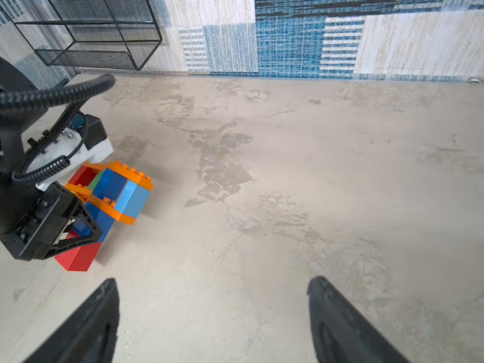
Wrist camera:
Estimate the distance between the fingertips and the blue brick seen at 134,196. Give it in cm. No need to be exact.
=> About 27cm.
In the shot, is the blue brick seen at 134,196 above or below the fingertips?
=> Above.
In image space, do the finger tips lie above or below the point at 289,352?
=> Above.
